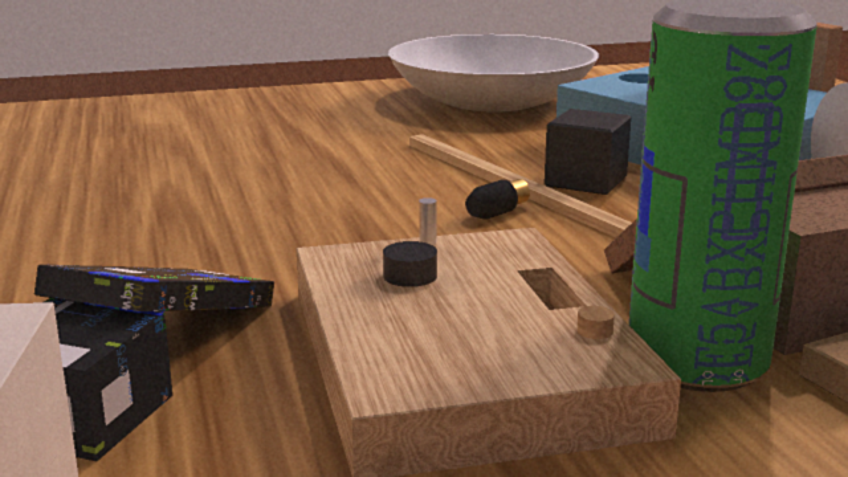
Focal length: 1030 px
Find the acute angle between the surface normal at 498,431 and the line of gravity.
90 deg
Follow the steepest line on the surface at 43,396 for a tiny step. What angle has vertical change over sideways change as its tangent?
90 deg
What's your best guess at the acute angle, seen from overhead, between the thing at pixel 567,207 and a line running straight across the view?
58 deg
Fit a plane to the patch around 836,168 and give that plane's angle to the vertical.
43 deg
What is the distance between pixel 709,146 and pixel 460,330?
107 mm
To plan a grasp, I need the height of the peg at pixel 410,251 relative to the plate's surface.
11 mm
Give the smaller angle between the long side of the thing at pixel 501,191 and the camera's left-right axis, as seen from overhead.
43 deg
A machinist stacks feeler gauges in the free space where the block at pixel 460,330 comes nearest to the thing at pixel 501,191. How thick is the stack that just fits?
67 mm
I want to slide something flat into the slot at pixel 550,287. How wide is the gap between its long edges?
15 mm
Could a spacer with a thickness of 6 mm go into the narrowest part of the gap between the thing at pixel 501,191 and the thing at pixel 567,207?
Yes
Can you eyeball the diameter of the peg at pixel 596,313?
13 mm
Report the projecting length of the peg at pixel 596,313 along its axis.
7 mm
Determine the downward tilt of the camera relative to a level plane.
21 deg
